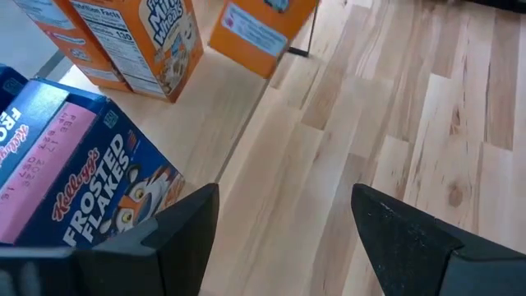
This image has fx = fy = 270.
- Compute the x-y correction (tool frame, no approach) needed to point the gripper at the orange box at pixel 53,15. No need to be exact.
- left 15cm and up 8cm
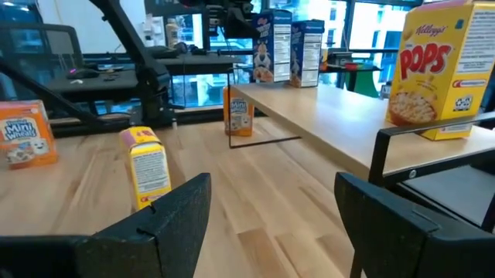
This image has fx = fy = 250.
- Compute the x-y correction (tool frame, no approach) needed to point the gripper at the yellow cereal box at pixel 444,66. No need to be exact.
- right 16cm and up 4cm
